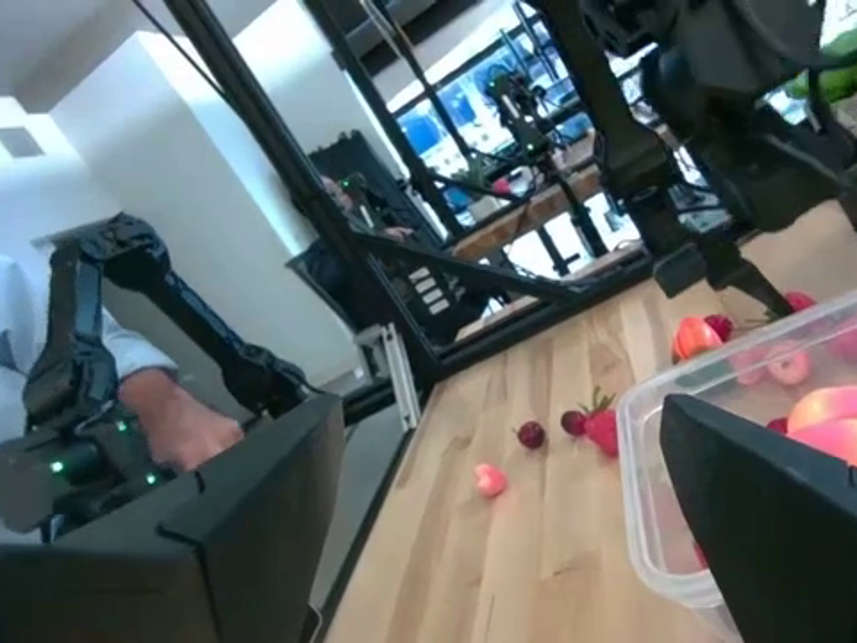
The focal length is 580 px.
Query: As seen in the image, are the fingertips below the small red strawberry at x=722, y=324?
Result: yes
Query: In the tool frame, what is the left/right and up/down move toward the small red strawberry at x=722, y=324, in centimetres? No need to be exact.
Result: 21 to the right, 12 down
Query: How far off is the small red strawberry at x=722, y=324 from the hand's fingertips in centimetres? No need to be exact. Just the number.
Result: 44
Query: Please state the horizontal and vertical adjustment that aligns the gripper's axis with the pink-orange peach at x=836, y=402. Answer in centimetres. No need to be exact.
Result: 17 to the right, 8 down
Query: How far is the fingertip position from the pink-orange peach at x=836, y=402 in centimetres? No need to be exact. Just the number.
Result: 25
